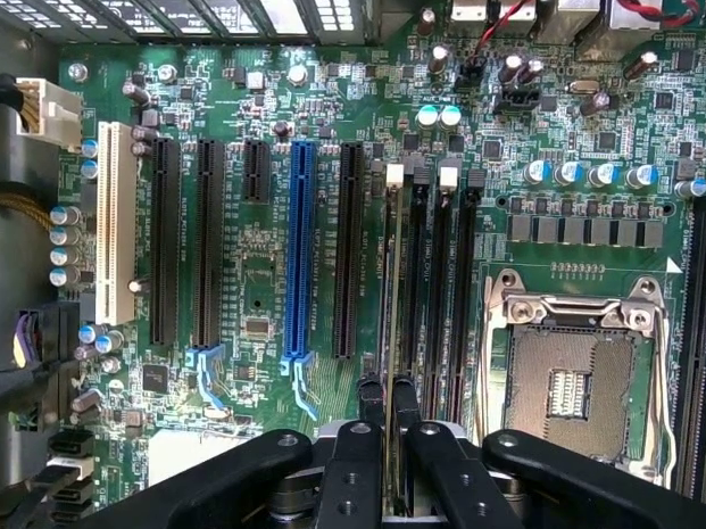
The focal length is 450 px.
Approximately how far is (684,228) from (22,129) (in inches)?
10.65

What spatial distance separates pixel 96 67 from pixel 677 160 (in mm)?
251

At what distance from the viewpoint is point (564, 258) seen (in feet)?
0.610

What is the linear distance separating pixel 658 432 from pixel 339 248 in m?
0.154

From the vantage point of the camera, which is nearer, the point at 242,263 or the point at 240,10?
the point at 240,10

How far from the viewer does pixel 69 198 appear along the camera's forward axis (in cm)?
20.2

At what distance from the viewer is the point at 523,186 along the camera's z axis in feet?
0.610

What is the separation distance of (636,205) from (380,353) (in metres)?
0.122

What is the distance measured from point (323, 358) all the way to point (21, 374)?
0.111m

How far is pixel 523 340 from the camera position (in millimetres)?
187

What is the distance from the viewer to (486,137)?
7.34 inches

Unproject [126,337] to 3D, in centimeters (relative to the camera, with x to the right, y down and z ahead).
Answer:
(-10.4, 3.4, 20.4)

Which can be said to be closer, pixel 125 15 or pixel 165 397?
pixel 125 15

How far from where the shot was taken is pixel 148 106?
197mm

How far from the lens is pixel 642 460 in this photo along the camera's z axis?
0.612ft

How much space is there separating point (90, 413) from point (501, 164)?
21.4cm

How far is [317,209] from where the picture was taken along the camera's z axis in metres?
0.194

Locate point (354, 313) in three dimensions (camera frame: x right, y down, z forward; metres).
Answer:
(0.000, 0.021, 0.190)

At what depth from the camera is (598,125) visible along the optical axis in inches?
7.19

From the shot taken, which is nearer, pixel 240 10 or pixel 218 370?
pixel 240 10

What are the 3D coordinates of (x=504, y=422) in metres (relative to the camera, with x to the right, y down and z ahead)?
(0.064, 0.067, 0.190)
